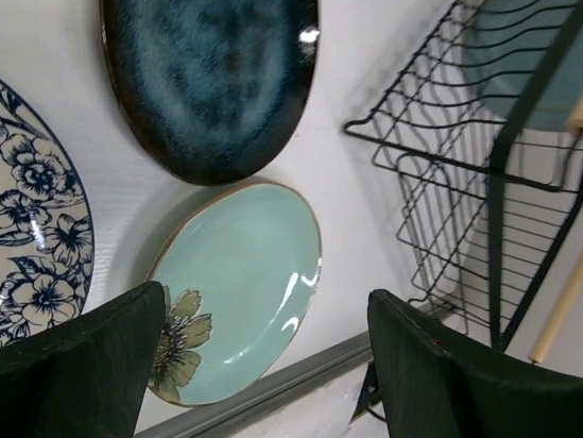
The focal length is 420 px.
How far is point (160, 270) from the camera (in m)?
0.282
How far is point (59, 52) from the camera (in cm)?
21.1
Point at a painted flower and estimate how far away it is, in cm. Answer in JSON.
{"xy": [187, 331], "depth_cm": 33.4}
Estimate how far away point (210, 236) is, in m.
0.313
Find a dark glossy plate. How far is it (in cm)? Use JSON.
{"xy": [210, 65], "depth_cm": 26.7}
